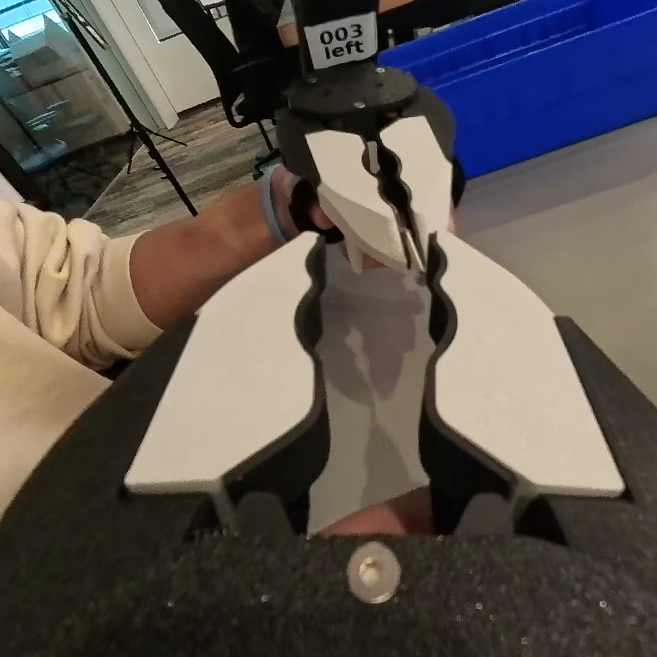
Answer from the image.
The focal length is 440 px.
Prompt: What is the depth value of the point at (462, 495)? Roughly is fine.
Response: 7 cm.

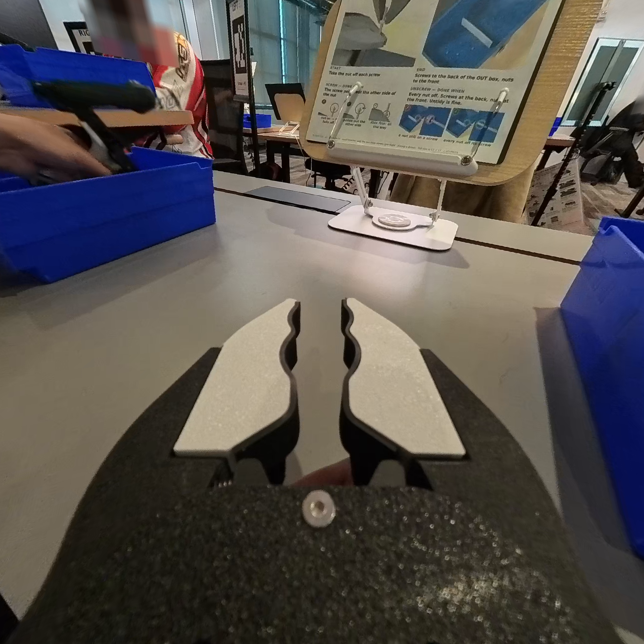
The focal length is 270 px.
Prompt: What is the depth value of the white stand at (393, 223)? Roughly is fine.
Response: 50 cm.

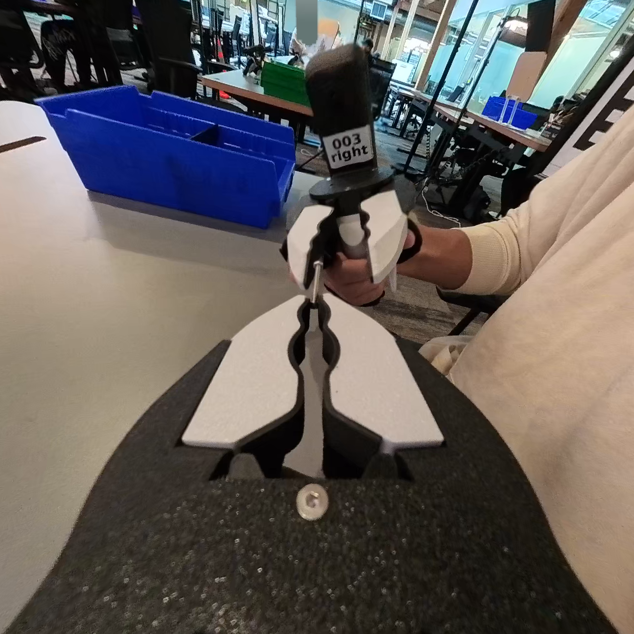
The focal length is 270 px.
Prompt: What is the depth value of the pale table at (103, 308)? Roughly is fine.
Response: 25 cm.

